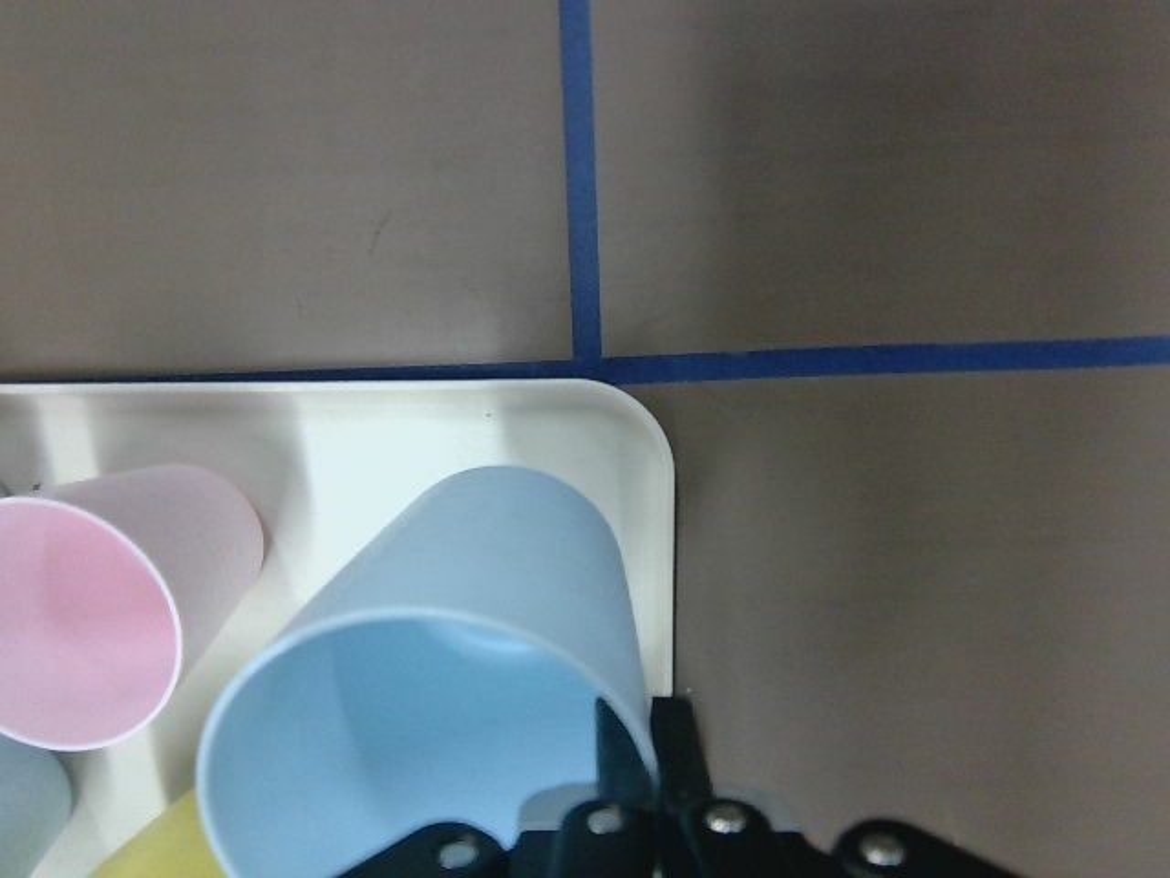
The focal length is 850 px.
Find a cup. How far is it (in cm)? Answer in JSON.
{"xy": [428, 694], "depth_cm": 21.1}
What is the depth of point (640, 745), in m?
0.14
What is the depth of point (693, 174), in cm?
28.2
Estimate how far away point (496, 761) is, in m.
0.20
